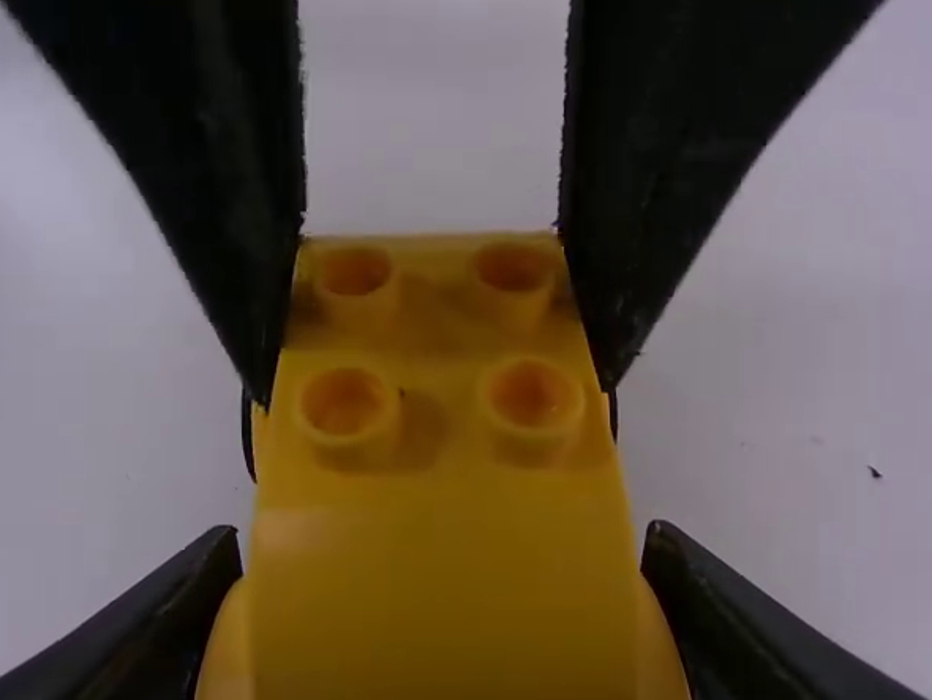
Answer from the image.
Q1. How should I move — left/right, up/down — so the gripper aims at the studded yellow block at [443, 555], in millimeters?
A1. left 0mm; up 30mm

